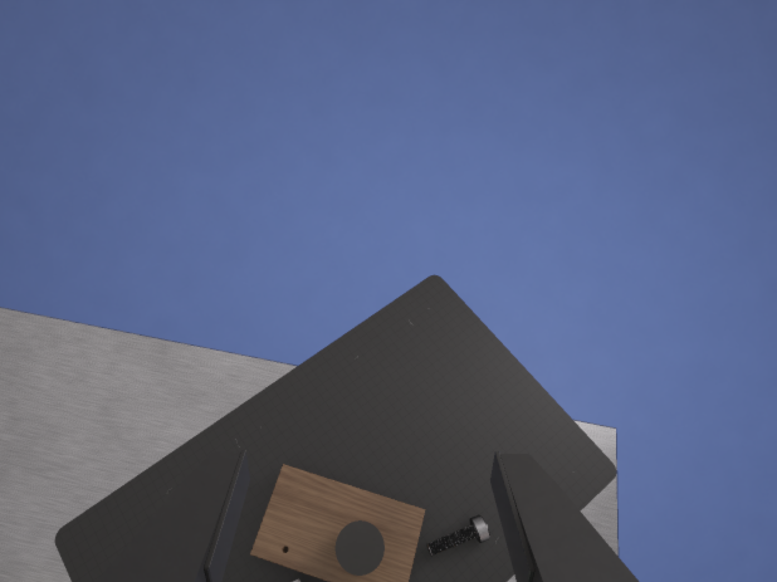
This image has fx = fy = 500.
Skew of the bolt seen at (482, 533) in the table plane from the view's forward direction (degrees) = 64
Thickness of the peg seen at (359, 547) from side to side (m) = 0.040
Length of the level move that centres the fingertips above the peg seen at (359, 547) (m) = 0.017
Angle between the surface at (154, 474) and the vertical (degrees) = 90
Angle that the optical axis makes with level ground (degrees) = 63
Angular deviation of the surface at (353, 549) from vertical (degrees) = 90
